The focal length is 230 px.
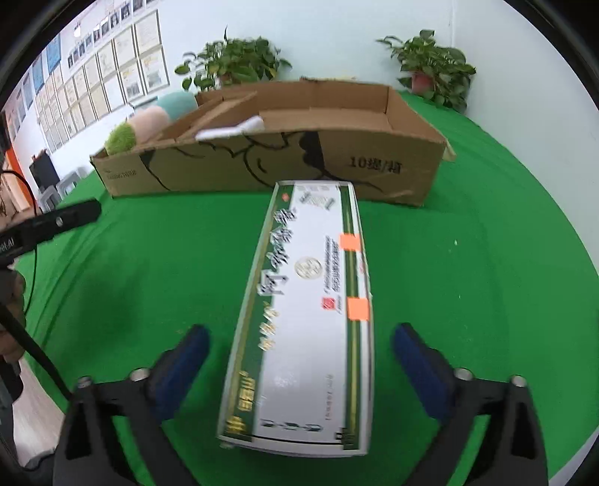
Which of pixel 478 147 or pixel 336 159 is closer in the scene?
pixel 336 159

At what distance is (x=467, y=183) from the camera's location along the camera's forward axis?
240 mm

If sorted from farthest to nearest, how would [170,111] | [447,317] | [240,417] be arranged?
[170,111] > [447,317] > [240,417]

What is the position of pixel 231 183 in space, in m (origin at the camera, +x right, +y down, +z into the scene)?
(-0.070, -0.076, 0.218)

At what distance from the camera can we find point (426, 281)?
15.0cm

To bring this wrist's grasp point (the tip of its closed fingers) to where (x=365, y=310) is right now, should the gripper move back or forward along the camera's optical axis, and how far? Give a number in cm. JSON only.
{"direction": "back", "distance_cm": 2.8}

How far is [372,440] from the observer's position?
0.089 m

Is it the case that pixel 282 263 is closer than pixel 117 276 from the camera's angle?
Yes

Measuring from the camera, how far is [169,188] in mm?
234

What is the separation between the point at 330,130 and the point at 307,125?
0.752 feet

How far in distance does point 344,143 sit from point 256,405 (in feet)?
0.599

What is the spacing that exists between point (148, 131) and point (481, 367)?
435mm

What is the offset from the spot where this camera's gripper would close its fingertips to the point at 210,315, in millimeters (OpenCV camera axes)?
(-61, 2, 12)

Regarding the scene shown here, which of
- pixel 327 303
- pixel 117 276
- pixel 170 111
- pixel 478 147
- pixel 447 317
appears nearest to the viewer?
pixel 327 303

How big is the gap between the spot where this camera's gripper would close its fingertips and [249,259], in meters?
0.067

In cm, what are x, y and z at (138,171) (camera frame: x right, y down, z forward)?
(-19.5, -10.5, 21.1)

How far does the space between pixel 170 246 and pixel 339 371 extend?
17.5cm

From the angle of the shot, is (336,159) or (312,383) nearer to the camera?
(312,383)

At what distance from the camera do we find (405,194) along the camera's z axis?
19.2 centimetres

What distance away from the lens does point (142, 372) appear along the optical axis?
2.38 inches

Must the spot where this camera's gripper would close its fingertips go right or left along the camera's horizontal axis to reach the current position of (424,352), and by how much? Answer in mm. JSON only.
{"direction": "right", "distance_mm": 50}

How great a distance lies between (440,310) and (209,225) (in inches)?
7.93

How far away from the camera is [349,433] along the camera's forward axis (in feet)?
0.211

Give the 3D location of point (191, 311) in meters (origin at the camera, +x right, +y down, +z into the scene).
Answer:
(-0.075, 0.037, 0.143)

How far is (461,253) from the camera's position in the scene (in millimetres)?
164

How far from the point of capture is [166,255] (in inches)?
6.96

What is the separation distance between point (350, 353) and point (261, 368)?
3.8 centimetres
